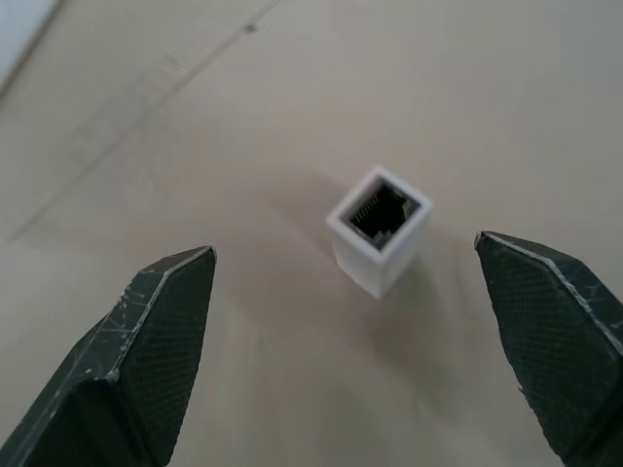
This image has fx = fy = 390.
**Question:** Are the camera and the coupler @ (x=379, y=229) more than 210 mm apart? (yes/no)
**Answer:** No

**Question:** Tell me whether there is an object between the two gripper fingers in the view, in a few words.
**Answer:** Yes, there is one.

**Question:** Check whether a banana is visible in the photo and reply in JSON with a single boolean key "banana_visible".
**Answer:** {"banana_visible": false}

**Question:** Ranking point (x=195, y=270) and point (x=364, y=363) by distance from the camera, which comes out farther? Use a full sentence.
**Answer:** Ranking point (x=195, y=270) and point (x=364, y=363) by depth, the farther comes out as point (x=364, y=363).

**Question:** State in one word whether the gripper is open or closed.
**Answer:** Open

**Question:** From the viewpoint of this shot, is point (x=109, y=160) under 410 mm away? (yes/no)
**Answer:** Yes

